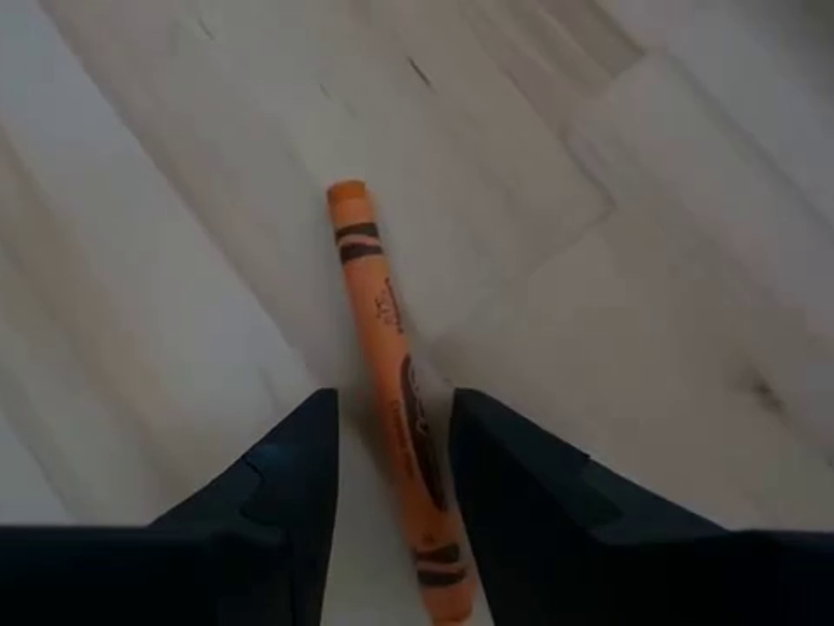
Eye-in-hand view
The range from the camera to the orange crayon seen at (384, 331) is 99 mm.
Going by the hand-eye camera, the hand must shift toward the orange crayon up.
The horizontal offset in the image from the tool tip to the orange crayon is 3 mm left.
